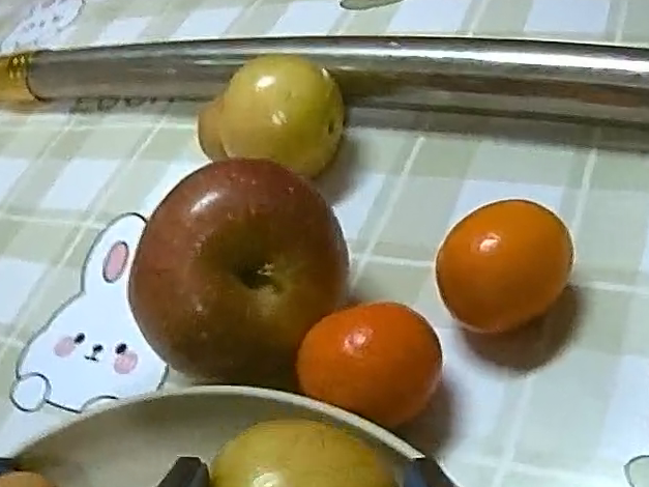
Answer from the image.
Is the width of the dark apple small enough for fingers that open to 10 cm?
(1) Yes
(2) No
1
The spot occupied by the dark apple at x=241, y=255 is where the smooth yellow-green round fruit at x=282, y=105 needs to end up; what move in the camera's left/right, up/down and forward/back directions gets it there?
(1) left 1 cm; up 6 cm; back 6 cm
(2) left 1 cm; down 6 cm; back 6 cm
2
